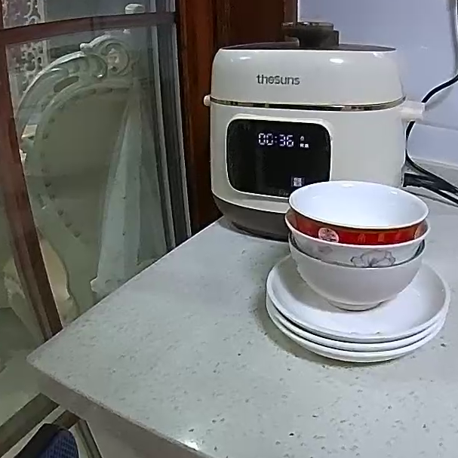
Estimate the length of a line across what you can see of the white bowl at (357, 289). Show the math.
Physical size ≈ 8.0 cm
Edges: (300, 275), (411, 280)
Apparent size = sqrt((411 - 300)^2 + (280 - 275)^2) = 111 px
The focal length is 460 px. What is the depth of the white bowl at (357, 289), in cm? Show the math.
Distance = focal length * physical size / apparent size = 460 * 8.0 / 111 = 33.2 cm
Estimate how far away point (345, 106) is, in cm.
40.5
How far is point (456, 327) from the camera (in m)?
0.34
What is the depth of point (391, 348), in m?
0.31
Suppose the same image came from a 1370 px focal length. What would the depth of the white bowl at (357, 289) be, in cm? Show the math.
Distance = focal length * physical size / apparent size = 1370 * 8.0 / 111 = 98.7 cm
